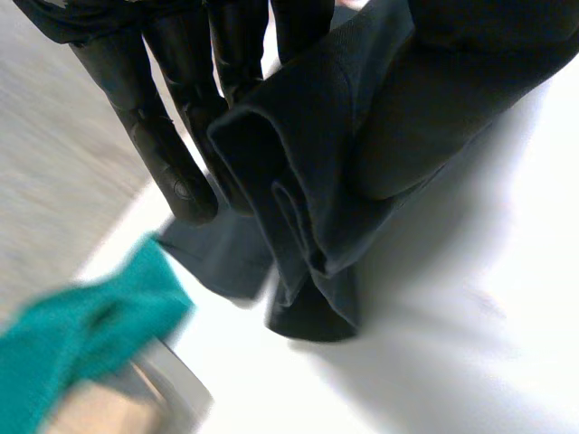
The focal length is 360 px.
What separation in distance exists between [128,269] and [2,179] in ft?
0.933

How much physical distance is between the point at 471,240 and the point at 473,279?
29 millimetres

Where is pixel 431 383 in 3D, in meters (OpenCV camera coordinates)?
(0.079, 0.092, 0.199)

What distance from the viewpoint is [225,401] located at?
267 mm

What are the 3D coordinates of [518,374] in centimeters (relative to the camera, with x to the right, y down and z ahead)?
(11.8, 8.0, 18.2)

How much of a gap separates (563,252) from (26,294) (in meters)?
0.751

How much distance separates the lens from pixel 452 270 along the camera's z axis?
230 mm

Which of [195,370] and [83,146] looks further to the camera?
[83,146]

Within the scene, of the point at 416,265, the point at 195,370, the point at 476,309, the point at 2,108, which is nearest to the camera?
the point at 476,309

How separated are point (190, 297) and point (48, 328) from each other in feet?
0.719

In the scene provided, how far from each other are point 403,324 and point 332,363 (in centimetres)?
5.4

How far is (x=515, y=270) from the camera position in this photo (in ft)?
0.692

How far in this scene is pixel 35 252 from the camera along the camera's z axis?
61.7 centimetres

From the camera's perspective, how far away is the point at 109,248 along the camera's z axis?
0.656 meters

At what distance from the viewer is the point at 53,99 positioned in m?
0.609

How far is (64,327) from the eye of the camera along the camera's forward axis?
0.450 m

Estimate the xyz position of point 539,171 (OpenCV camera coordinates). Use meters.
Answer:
(0.169, -0.033, 0.238)

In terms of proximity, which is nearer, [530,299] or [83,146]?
[530,299]

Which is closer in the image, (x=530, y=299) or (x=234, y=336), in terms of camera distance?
(x=530, y=299)

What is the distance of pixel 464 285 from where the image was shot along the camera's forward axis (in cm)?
22.0

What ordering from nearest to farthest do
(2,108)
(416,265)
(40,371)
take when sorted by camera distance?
1. (416,265)
2. (40,371)
3. (2,108)

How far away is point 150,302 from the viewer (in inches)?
14.18

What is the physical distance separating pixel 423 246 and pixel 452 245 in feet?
0.063
